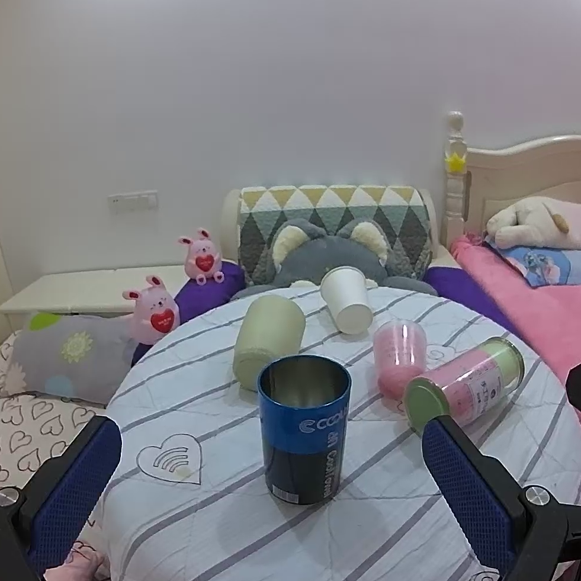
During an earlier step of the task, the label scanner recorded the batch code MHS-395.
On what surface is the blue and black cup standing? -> It is standing on a table covered with a white cloth that has grey stripes.
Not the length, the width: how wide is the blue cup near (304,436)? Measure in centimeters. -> 6.0 cm
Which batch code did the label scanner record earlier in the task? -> The label scanner recorded the batch code MHS-395.
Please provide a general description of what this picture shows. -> The picture shows a robotic gripper in front of several cups and containers on a cloth-covered table, with plush toys, cushions and a bed in the background.
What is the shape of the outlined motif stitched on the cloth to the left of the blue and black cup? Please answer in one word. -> Heart
